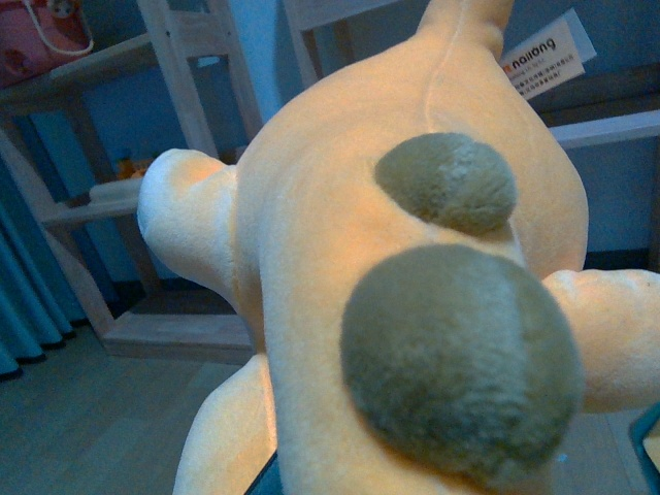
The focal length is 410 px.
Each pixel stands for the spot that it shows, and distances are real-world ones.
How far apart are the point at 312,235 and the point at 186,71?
2.499 feet

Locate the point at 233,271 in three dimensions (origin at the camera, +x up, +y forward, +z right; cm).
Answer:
(-0.6, 11.9, -2.8)

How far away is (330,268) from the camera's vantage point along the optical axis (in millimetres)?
65

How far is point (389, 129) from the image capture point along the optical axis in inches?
3.59

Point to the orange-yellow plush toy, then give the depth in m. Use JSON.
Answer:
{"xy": [340, 237], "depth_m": 0.068}

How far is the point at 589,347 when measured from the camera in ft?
0.315

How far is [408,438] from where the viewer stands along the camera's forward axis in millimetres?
51

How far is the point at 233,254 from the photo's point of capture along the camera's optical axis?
0.118 meters

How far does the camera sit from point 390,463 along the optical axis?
0.052m

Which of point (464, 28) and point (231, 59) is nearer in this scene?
point (464, 28)

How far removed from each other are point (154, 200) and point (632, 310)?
0.140 m

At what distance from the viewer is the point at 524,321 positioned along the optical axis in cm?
5.1

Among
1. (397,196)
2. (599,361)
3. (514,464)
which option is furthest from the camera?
(599,361)

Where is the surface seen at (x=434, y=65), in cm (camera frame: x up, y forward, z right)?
(5.9, 12.9, 3.3)

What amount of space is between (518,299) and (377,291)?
0.018 meters

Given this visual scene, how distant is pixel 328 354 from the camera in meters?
0.060

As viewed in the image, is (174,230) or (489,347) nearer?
(489,347)
